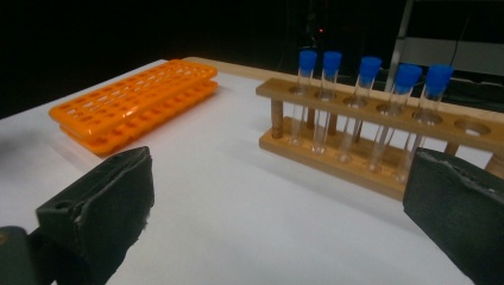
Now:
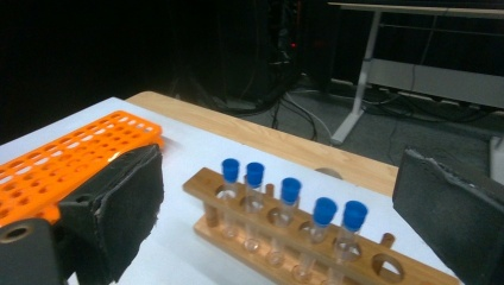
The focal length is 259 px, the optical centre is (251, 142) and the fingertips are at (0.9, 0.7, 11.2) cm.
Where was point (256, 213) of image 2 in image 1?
[331, 100]
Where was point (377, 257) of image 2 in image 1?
[459, 123]
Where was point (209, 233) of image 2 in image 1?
[275, 142]
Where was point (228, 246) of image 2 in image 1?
[295, 151]
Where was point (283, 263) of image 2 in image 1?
[351, 161]
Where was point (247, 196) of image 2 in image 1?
[320, 91]
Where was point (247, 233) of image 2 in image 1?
[314, 141]
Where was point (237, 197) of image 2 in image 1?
[310, 92]
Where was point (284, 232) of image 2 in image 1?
[362, 111]
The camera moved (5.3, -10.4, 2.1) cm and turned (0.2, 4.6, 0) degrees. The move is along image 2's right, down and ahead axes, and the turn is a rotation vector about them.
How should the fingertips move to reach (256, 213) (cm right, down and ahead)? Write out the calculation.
Match in image 1: (331, 100)
Lens distortion: small
Corrected for the turn = (331, 100) rotated by (-0.2, -4.6, 0) degrees = (309, 102)
Shift in y = 102 - 213 = -111 px
Pixels from centre = 102 - 142 = -40 px
Depth = (focal length * move down - pixels from centre * move ahead) / shift = (259 * (-10.4) - (-40) * 2.1) / (-111) = (-2693.6 - (-84)) / (-111) = -2609.6 / (-111) = 23.5 cm
Right of the camera = (x - centre x) * depth / focal length = (256 - 251) * 23.5 / 259 = 0.5 cm
Down from the camera = (y - centre y) * depth / focal length = (213 - 142) * 23.5 / 259 = 6.4 cm
Offset = (right, down, depth) - fingertips = (0.5, 6.4, 23.5) - (0.9, 0.7, 11.2) = (-0.4, 5.7, 12.3) cm
Between the fingers? no
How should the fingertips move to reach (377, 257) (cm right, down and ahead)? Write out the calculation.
Match in image 1: (459, 123)
Lens distortion: small
Corrected for the turn = (459, 123) rotated by (-0.2, -4.6, 0) degrees = (427, 125)
Shift in y = 125 - 257 = -132 px
Pixels from centre = 125 - 142 = -17 px
Depth = (focal length * move down - pixels from centre * move ahead) / shift = (259 * (-10.4) - (-17) * 2.1) / (-132) = (-2693.6 - (-35.7)) / (-132) = -2657.9 / (-132) = 20.1 cm
Right of the camera = (x - centre x) * depth / focal length = (377 - 251) * 20.1 / 259 = 9.8 cm
Down from the camera = (y - centre y) * depth / focal length = (257 - 142) * 20.1 / 259 = 8.9 cm
Offset = (right, down, depth) - fingertips = (9.8, 8.9, 20.1) - (0.9, 0.7, 11.2) = (8.9, 8.2, 8.9) cm
Between the fingers? no
